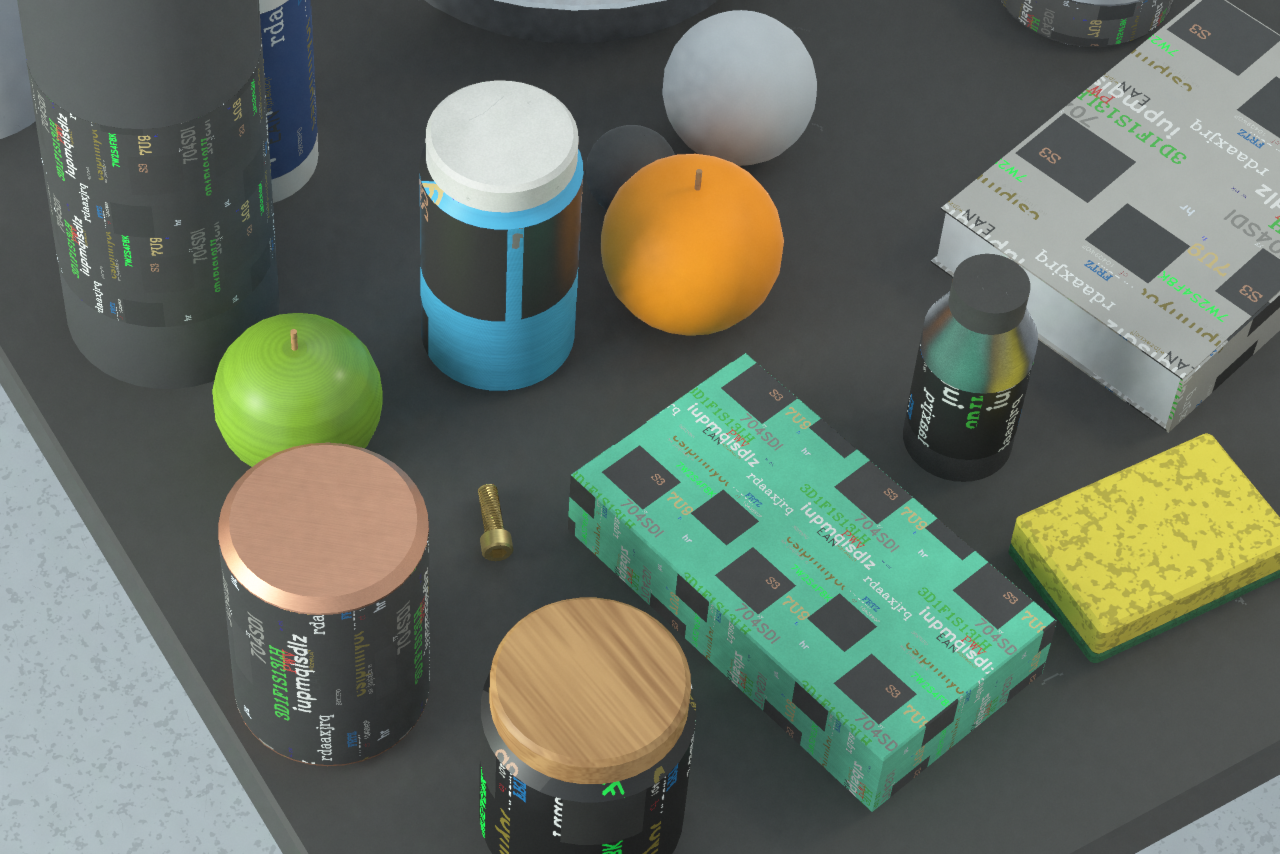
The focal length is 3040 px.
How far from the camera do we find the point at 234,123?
1140mm

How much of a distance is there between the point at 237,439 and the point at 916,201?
32.7cm

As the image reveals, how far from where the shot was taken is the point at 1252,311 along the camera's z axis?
1249 mm

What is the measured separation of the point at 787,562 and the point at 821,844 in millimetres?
108

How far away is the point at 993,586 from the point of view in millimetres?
1155

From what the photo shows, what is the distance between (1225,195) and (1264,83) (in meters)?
0.071

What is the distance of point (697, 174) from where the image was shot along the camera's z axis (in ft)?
4.002

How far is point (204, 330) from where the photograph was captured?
1216 millimetres

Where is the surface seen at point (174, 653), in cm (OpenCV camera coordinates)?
(-18.0, 8.8, 117.4)

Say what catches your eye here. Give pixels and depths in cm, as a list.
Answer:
- jar (586, 733): 103.8 cm
- sponge (1149, 547): 118.7 cm

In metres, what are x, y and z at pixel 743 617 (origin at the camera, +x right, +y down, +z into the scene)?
(0.039, 0.071, 1.141)

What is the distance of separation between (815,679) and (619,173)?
26.4 centimetres

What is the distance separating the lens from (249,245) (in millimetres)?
1200

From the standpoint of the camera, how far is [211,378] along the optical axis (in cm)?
124.2

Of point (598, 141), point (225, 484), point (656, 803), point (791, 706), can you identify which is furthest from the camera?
point (598, 141)

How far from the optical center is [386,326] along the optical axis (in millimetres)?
1266

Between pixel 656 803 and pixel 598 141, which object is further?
pixel 598 141
